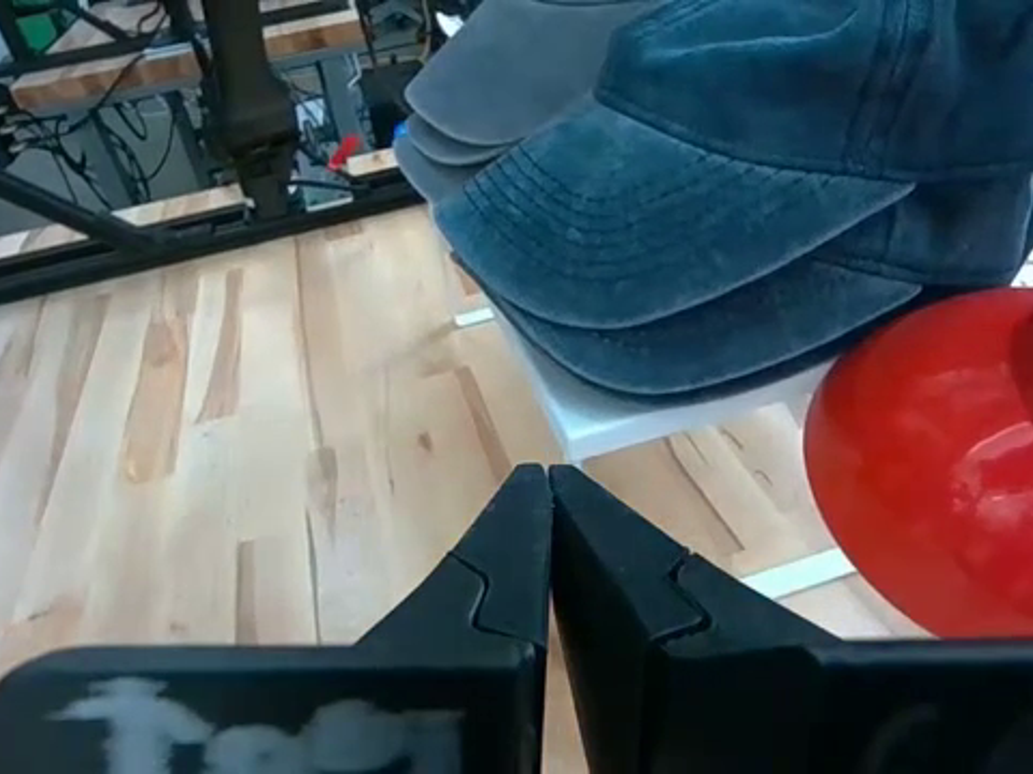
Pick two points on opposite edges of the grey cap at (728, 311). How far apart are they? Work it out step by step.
Real span ≈ 16.3 cm
Edge pixels: (550, 356), (1024, 238)
Span in pixels = sqrt((1024 - 550)^2 + (356 - 238)^2) = 488 px
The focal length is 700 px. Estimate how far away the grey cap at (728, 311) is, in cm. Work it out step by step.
Distance from the camera = focal length * real span / span in pixels = 700 * 16.3 / 488 = 23.4 cm
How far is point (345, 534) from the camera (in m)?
0.426
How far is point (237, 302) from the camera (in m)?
0.660
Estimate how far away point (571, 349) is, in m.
0.228
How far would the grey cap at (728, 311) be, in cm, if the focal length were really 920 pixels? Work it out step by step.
Distance from the camera = focal length * real span / span in pixels = 920 * 16.3 / 488 = 30.7 cm
